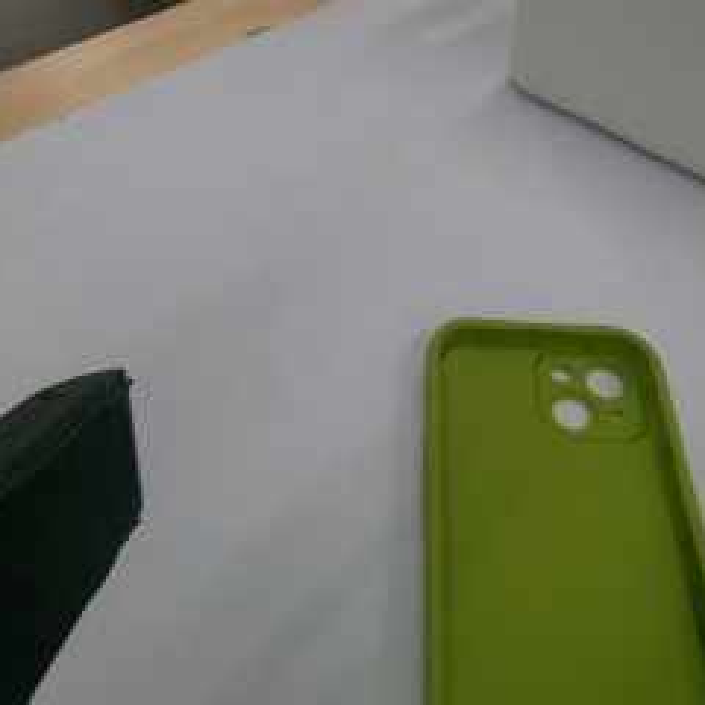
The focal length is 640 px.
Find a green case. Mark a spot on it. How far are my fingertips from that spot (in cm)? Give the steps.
Where the fingertips would meet: at (431, 394), depth ≈ 11.4 cm
Green case: at (577, 612), depth ≈ 16.7 cm
Forward = object depth - fingertip depth = 16.7 - 11.4 = 5.3 cm
Right of the fingertips ≈ 4.3 cm
Down from the fingertips ≈ 6.1 cm
Straight-line distance = √(forward² + right² + down²) = √(5.3² + 4.3² + 6.1²) = 9.2 cm
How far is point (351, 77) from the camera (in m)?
0.33
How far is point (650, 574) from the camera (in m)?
0.17
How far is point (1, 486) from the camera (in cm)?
6.3
